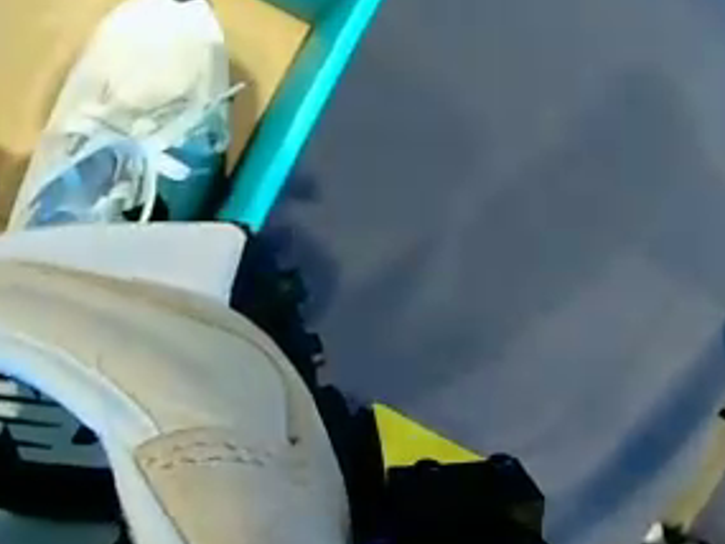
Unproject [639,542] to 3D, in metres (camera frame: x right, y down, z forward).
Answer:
(0.371, 0.374, 0.589)

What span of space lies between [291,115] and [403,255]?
188 millimetres

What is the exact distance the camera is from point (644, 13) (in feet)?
1.364

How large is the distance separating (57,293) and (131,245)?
0.037 m

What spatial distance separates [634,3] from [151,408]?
516 millimetres

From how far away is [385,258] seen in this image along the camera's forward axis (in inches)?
15.25

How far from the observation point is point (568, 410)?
18.84 inches

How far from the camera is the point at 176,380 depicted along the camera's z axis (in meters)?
0.078

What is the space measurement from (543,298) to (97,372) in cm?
41.3

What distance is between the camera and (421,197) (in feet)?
1.264

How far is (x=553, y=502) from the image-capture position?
505 millimetres

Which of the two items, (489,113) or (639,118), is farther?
(639,118)

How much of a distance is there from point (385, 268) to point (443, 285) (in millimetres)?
51

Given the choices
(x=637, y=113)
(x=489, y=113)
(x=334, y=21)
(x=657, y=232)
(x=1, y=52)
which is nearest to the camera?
(x=334, y=21)

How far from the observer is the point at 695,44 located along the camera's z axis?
44.4cm

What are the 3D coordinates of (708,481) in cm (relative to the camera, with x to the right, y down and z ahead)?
(152.9, 97.9, 190.3)

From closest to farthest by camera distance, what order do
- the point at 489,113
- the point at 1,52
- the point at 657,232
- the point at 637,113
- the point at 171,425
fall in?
the point at 171,425 → the point at 1,52 → the point at 489,113 → the point at 637,113 → the point at 657,232

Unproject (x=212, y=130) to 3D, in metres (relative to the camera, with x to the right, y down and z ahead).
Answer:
(-0.077, -0.072, 0.262)

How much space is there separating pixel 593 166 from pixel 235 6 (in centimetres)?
31.7

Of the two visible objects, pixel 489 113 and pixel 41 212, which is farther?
pixel 489 113

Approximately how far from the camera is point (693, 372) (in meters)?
0.535

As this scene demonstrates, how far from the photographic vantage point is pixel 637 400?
1.673ft
